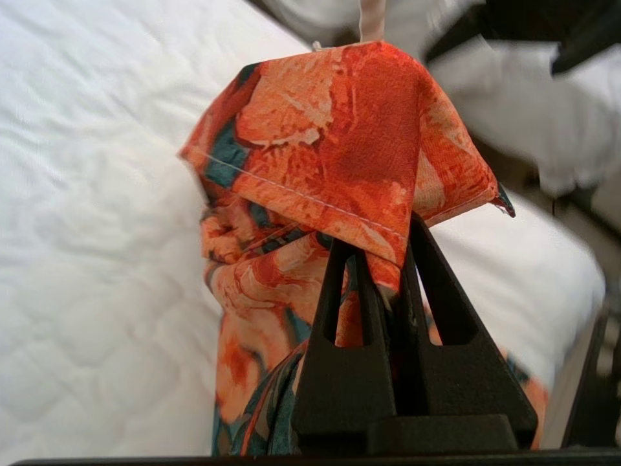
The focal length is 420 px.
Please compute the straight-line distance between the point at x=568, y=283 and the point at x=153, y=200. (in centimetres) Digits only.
54.3
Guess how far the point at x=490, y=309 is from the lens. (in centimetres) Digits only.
49.1
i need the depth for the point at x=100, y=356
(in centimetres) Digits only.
41.1
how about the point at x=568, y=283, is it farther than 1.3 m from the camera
No.
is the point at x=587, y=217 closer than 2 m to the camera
Yes.
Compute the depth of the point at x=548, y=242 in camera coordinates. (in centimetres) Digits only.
56.7
